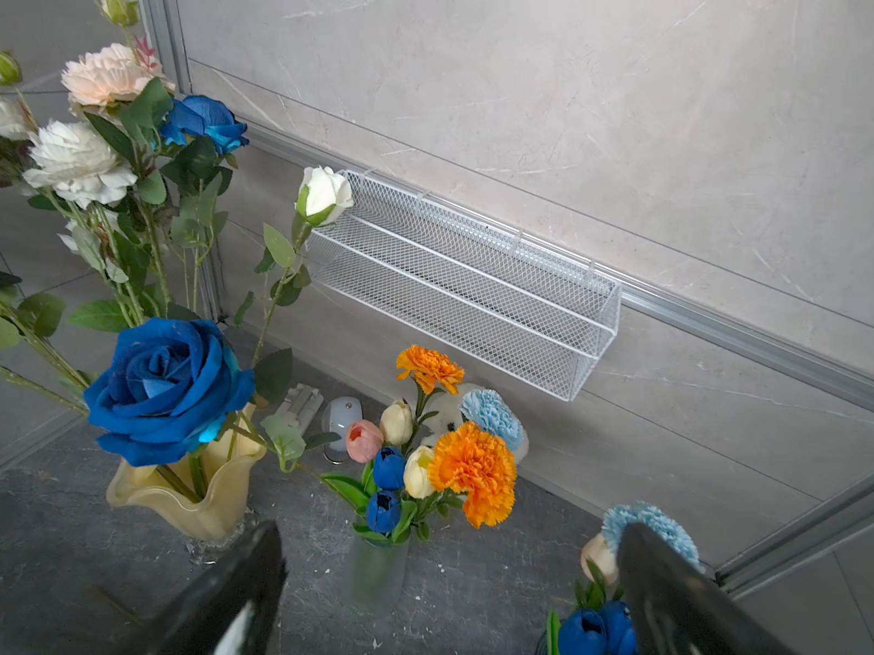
Operator: In the camera's view, which way would the blue rose @ (173, 383) need to slide to line up with the pale blue carnation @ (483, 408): right or left?
Robot: Right
Operator: Reading the photo left to right like a line of English text, do you come to the blue rose @ (173, 383) after or before the photo's centre?
Robot: Before
Operator: If the camera focused exactly on the blue rose @ (173, 383), would the pale blue carnation be blurred because it lies in front of the focus or behind the focus?
Robot: Behind the focus
